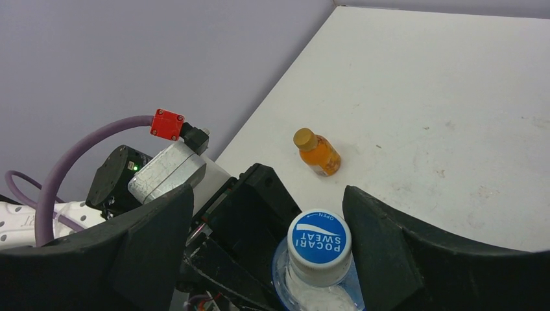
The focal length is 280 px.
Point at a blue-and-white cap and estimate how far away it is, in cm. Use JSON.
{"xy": [319, 241], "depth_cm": 12.6}
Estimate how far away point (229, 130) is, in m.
0.846
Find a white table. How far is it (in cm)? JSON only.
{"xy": [454, 97], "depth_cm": 53.2}
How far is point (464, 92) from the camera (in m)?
0.525
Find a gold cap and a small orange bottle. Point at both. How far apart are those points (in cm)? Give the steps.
Gold cap: at (303, 137), depth ~ 53.2 cm
Small orange bottle: at (319, 155), depth ~ 54.6 cm
Gap across the image ~ 4.7 cm
Depth gap = 54.6 - 53.2 = 1.4 cm
Total distance = sqrt(gap across the image**2 + depth gap**2) = sqrt(4.7**2 + 1.4**2) = 4.9 cm
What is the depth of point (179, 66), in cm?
68.0
